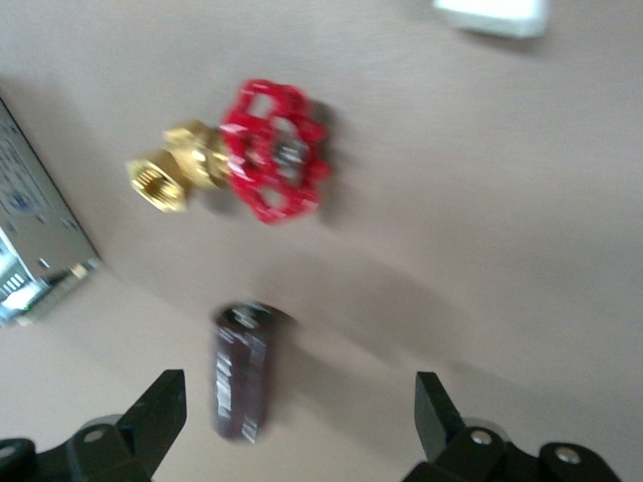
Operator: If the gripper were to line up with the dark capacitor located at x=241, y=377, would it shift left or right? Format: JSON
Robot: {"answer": "left"}
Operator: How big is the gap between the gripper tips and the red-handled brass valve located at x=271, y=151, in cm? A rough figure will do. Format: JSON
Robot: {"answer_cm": 10}
